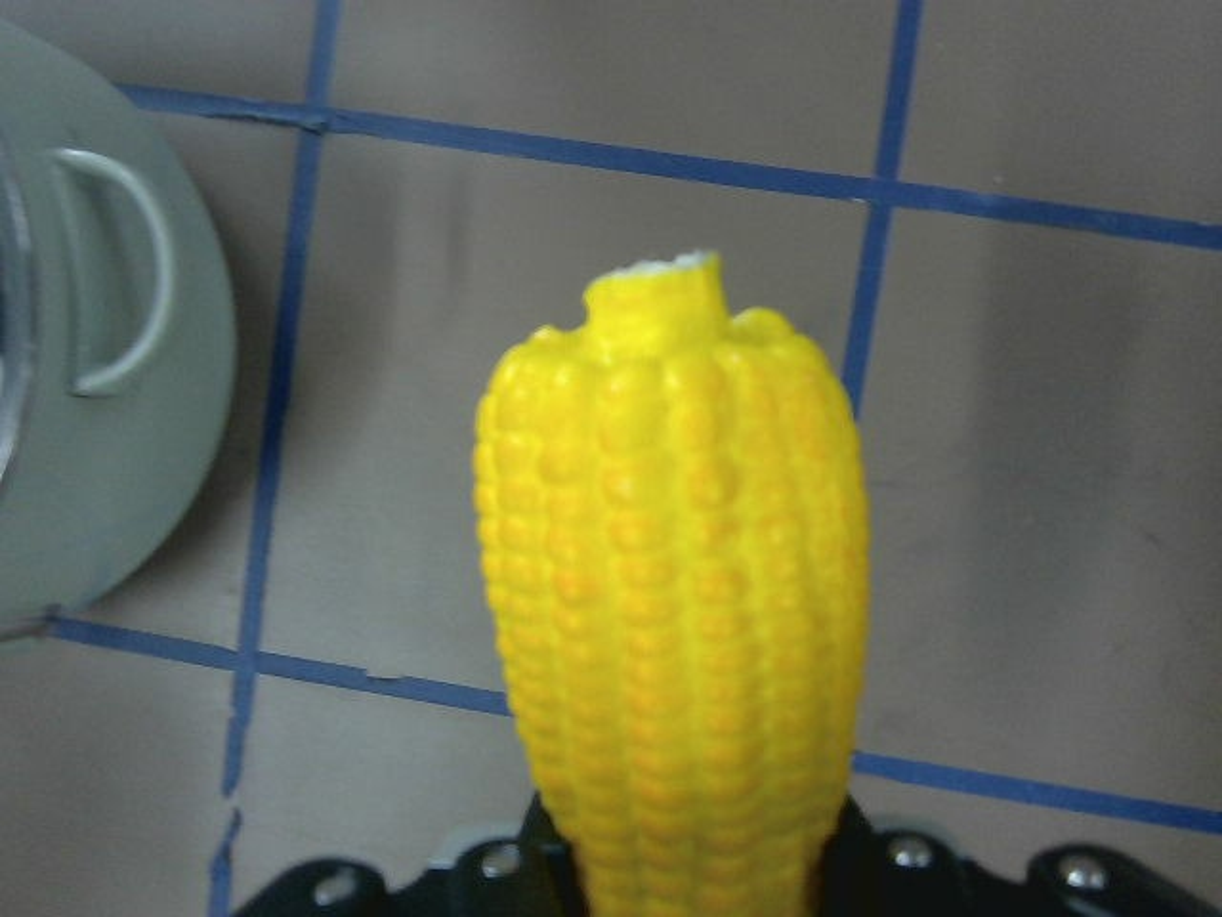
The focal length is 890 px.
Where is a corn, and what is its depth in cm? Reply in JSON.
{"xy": [673, 495], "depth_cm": 10.4}
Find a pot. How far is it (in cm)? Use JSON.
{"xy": [117, 304], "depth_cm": 27.7}
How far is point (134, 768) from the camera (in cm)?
40.2
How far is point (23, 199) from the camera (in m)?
0.252
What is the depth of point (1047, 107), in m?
0.360
